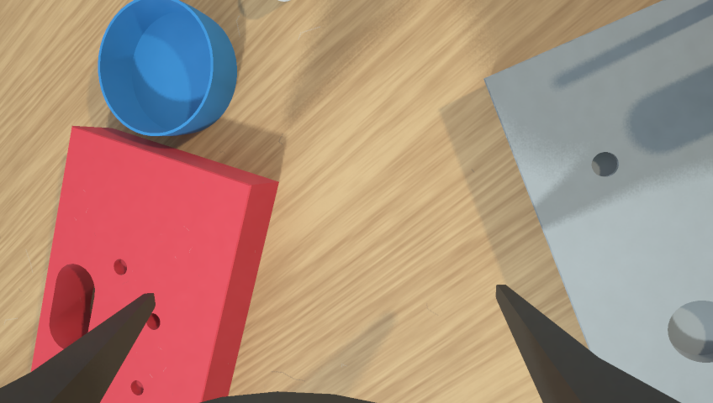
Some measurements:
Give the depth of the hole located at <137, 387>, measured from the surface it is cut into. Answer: 3 mm
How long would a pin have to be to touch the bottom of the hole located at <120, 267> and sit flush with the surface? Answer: 4 mm
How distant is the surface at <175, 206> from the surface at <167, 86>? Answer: 60 mm
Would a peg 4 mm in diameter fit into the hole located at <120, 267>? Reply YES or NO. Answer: YES
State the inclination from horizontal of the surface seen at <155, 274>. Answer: 0 degrees
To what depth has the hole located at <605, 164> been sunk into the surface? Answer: 5 mm
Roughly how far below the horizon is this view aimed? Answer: 71 degrees
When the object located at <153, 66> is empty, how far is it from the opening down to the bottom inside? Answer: 18 mm
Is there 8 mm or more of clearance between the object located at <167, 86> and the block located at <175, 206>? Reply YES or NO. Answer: NO
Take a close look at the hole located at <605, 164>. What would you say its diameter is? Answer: 8 mm
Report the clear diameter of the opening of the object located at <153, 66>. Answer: 56 mm
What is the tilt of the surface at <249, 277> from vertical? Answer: 0 degrees
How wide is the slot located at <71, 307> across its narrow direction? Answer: 23 mm
